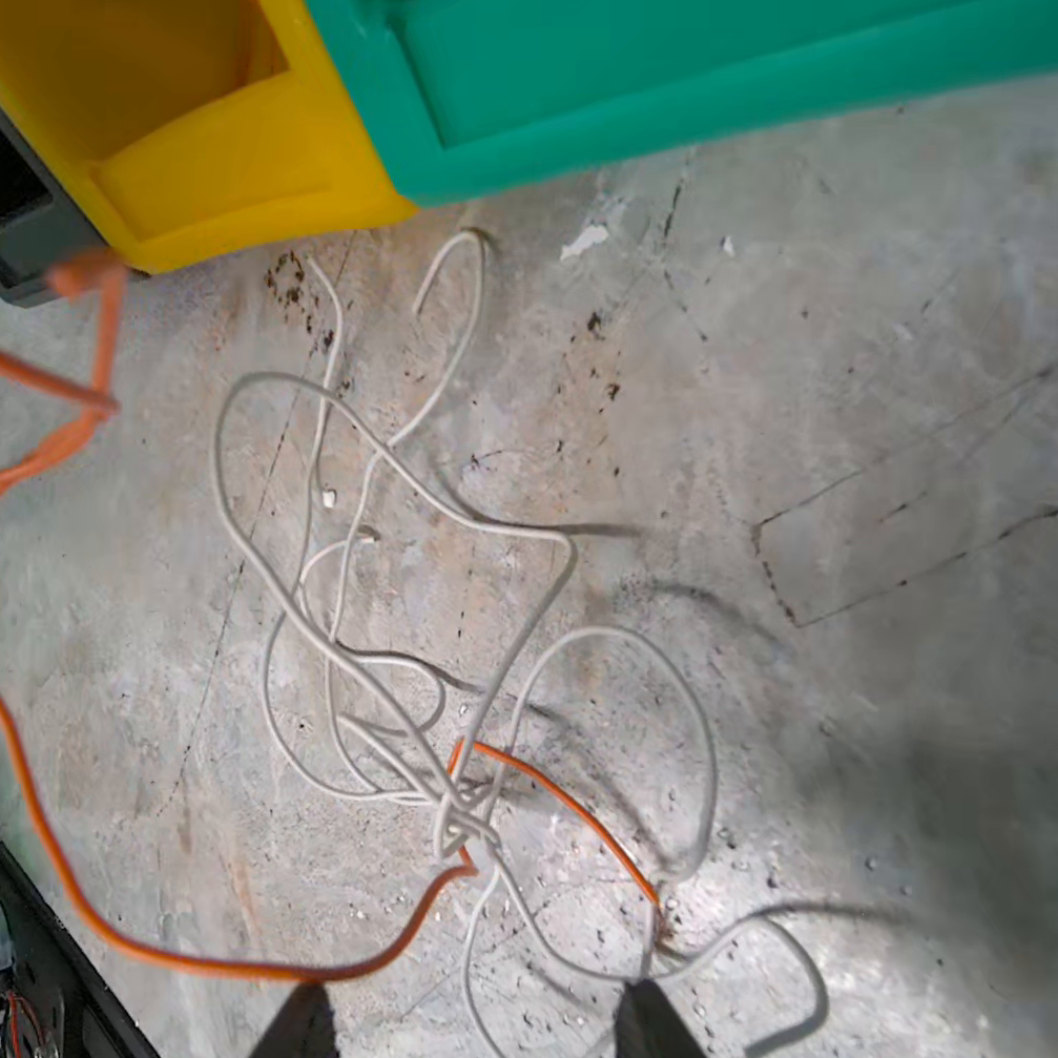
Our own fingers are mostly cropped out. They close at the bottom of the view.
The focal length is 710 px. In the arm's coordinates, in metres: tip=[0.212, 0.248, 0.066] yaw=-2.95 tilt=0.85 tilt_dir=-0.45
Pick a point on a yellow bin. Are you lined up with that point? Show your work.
Yellow bin: pixel (158, 61)
Going straight down, the gripper lands at: (668, 889)
Error right in the picture ≈ -0.136 m
Error up in the picture ≈ 0.197 m
Picture right, in the arm's axes = (cos(yaw), sin(yaw)) = (cos(-2.95), sin(-2.95)) = (-0.982, -0.190)
Picture up, in the arm's axes = (-sin(yaw), cos(yaw)) = (0.190, -0.982)
Move = error right × picture right + error up × picture up = -0.136 × (-0.982, -0.190) + 0.197 × (0.190, -0.982) = (0.171, -0.168) m
Goal = tip + move = (0.212, 0.248) + (0.171, -0.168) = (0.383, 0.080) m
Length of the move = √(0.171² + (-0.168)²) = 0.240 m
Lined up (within 0.02 m)? 0.240 ≥ 0.02, so no
